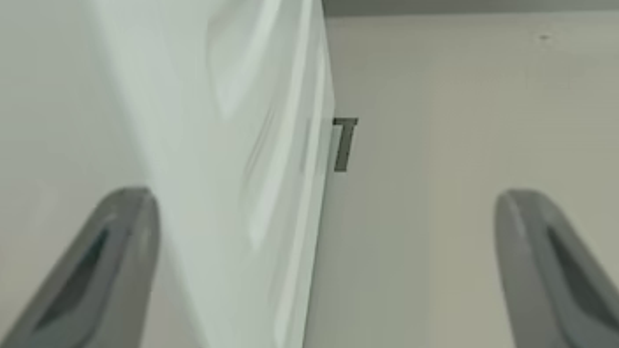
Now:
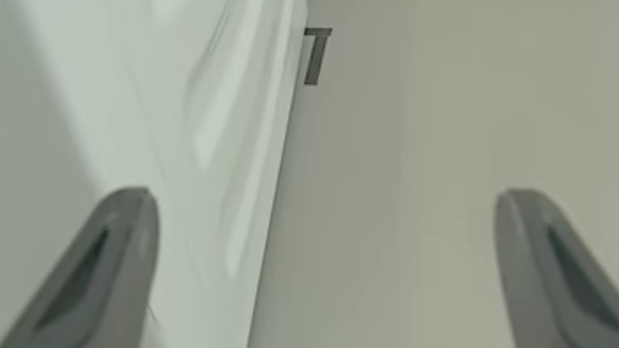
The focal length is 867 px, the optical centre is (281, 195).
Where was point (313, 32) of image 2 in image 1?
[341, 122]
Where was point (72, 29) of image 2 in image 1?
[163, 128]
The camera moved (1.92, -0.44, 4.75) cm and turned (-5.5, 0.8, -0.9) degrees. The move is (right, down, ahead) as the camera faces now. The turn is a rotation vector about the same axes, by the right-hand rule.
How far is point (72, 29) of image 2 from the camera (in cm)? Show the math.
Same point in image 1: (163, 128)
Lens distortion: small
With the camera's turn undone = (163, 128) rotated by (5.5, -0.8, 0.9) degrees = (151, 41)
Parallax in x = 151 − 72 = 79 px
Pixels from centre = 151 − 281 = -130 px
Depth = (focal length × move right − pixels from centre × move ahead) / parallax = (867 × 1.92 − (-130) × 4.75) / 79 = (1664.64 − (-617.5)) / 79 = 2282.14 / 79 = 28.9 cm
